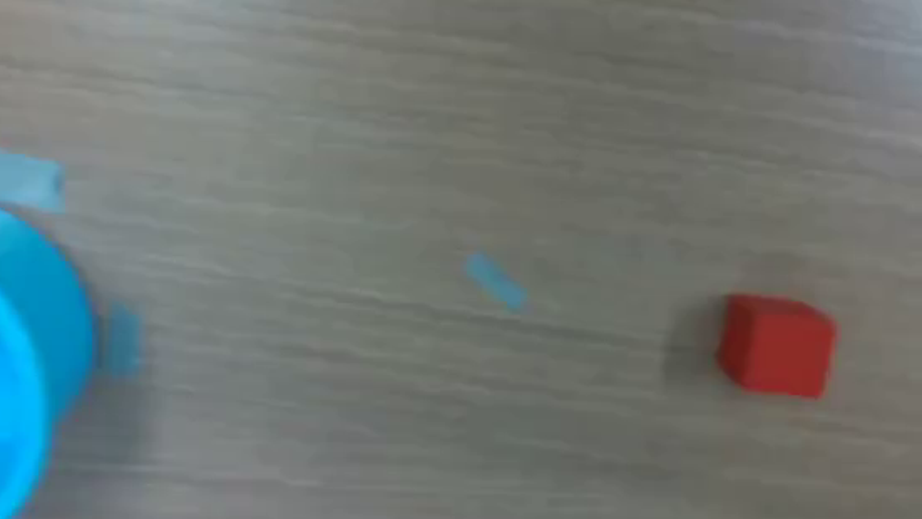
Q1. To get the red cube located at (775,350) more centred, should the arm rotate the camera a bit right?
Options: yes | no
A1. yes

Q2. To slide the red cube located at (775,350) away from the centre of the photo, which side of it should you push on, left or right?
Options: left | right
A2. left

